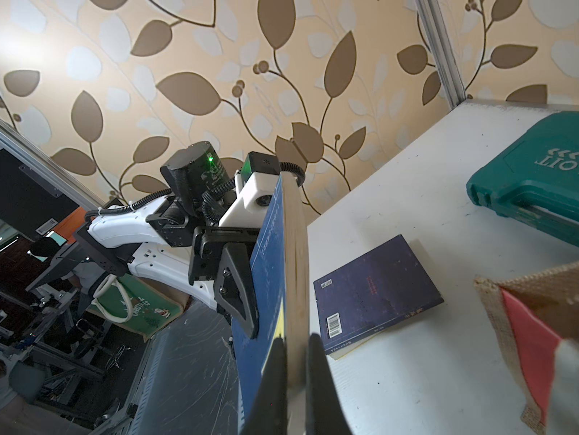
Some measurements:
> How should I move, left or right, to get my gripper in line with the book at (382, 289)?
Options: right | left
right
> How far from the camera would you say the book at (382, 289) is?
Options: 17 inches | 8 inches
17 inches
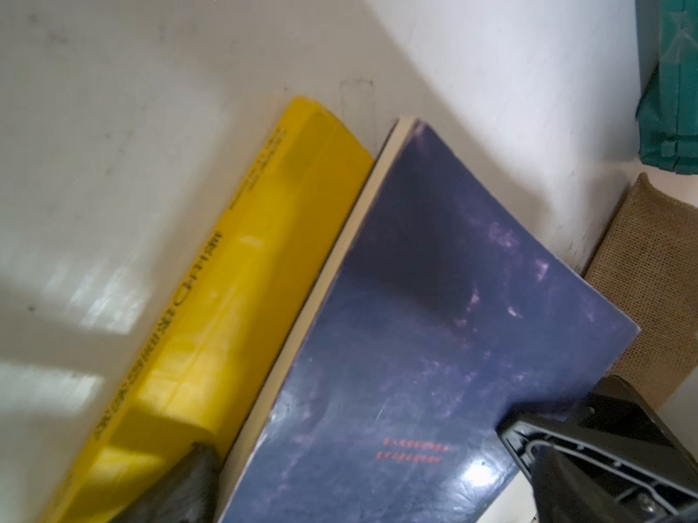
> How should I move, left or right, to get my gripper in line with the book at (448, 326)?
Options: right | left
right
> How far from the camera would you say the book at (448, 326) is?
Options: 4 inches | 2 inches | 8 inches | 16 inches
4 inches
